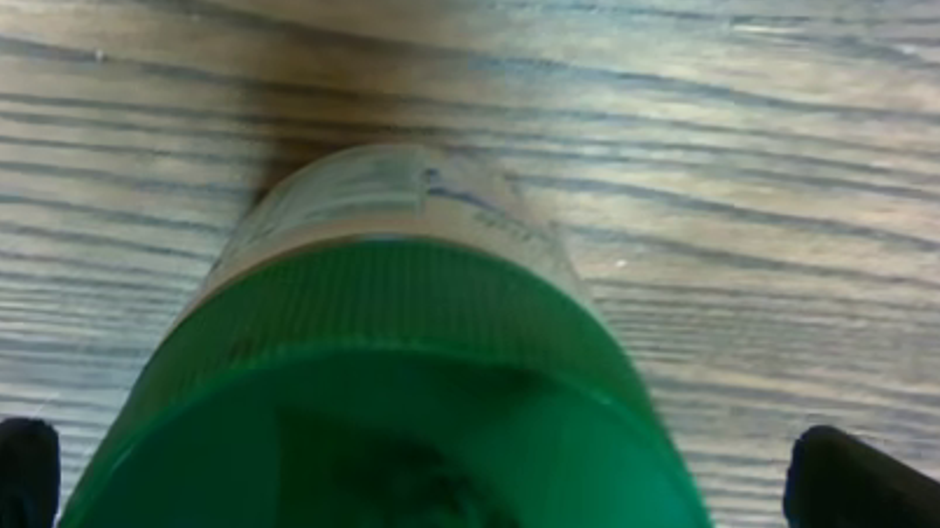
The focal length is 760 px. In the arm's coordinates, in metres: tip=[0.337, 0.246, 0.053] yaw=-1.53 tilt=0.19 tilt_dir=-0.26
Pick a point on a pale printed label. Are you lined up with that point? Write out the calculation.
Pale printed label: at (328, 199)
Spot straight below the gripper: (412, 286)
Gap right in the image: about -0.013 m
Gap up in the image: about 0.028 m
Image right, in the arm's axes = (cos(yaw), sin(yaw)) = (cos(-1.53), sin(-1.53)) = (0.041, -0.999)
Image up, in the arm's axes = (-sin(yaw), cos(yaw)) = (0.999, 0.041)
Move = gap right * image right + gap up * image up = -0.013 * (0.041, -0.999) + 0.028 * (0.999, 0.041) = (0.027, 0.014) m
Goal = tip + move = (0.337, 0.246) + (0.027, 0.014) = (0.364, 0.260) m
Length of the move = sqrt(0.027^2 + 0.014^2) = 0.030 m
Lined up (within 0.02 m)? 0.030 >= 0.02, so no
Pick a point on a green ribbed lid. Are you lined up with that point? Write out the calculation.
Green ribbed lid: at (384, 445)
Spot straight below the gripper: (412, 286)
Gap right in the image: about -0.004 m
Gap up in the image: about 0.016 m (as if seen from straight overhead; perspective puts the point's pixel below the landing spot)
Image right, in the arm's axes = (cos(yaw), sin(yaw)) = (cos(-1.53), sin(-1.53)) = (0.041, -0.999)
Image up, in the arm's axes = (-sin(yaw), cos(yaw)) = (0.999, 0.041)
Move = gap right * image right + gap up * image up = -0.004 * (0.041, -0.999) + 0.016 * (0.999, 0.041) = (0.016, 0.005) m
Goal = tip + move = (0.337, 0.246) + (0.016, 0.005) = (0.353, 0.251) m
Length of the move = sqrt(0.016^2 + 0.005^2) = 0.017 m
Lined up (within 0.02 m)? 0.017 < 0.02, so yes
